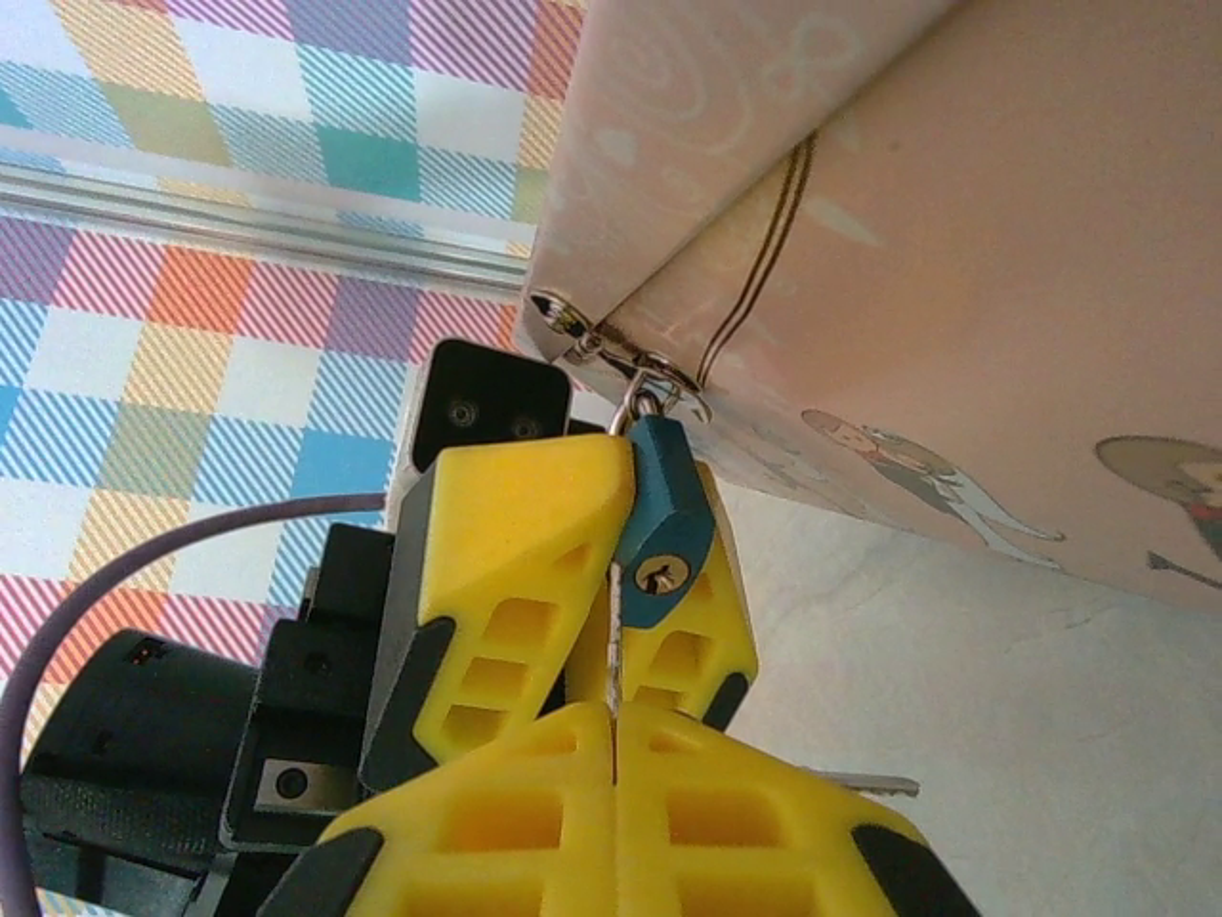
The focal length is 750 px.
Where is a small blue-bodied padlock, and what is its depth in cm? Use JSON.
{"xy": [663, 545], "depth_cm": 10.7}
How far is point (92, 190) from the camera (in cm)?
75.4
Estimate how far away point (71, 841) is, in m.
0.191
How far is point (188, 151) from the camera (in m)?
0.702
